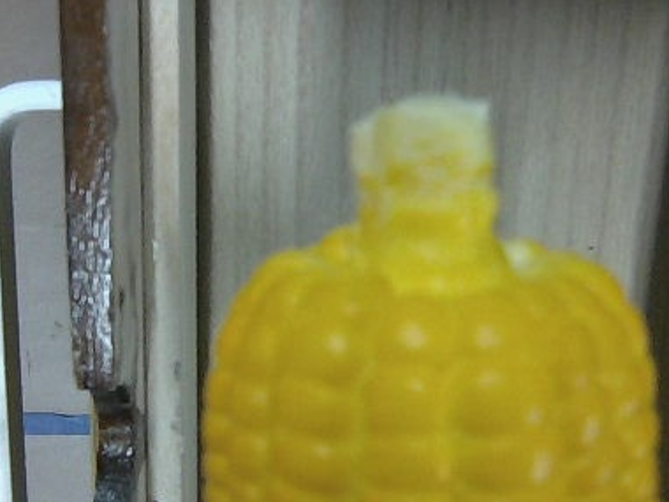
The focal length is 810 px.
Q: What depth does the camera see the corn located at (439, 444) at? (in m) Use a full sentence.
A: Relative to the camera, the corn located at (439, 444) sits at a depth of 0.084 m.
Q: Checking: how far is the point at (131, 4) from my camera right now? (in m) Use a full sentence.
A: In this image, the depth of the point at (131, 4) is roughly 0.160 m.
Q: How far does the point at (164, 90) lie from the point of view of this shot? (in m) Use a full sentence.
A: The depth at the point at (164, 90) is 0.165 m.
Q: What's the 3D distance the point at (69, 166) to the corn located at (439, 444)? (in m) Use a full sentence.
A: The estimated distance from the corn located at (439, 444) to the point at (69, 166) is 0.110 m.
Q: Checking: how far is the point at (134, 374) from my camera right now? (in m) Use a full sentence.
A: From the look of it, the point at (134, 374) is 0.176 m from the camera.
Q: How far are the point at (483, 286) and the point at (358, 376) from each other? (in m) Use a full sentence.
A: The actual distance between the point at (483, 286) and the point at (358, 376) is close to 0.018 m.
Q: What's the depth to the point at (330, 303)? (in m) Use a full sentence.
A: The point at (330, 303) has a depth from the camera of 0.091 m.
